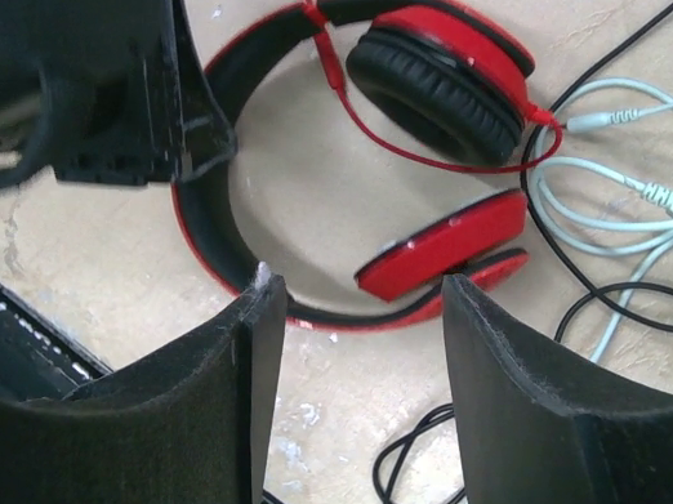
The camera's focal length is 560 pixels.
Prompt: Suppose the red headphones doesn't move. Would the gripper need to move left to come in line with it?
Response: No.

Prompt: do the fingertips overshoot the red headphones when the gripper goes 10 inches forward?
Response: Yes.

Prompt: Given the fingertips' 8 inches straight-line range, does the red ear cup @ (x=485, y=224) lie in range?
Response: Yes.

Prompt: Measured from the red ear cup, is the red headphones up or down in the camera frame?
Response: up

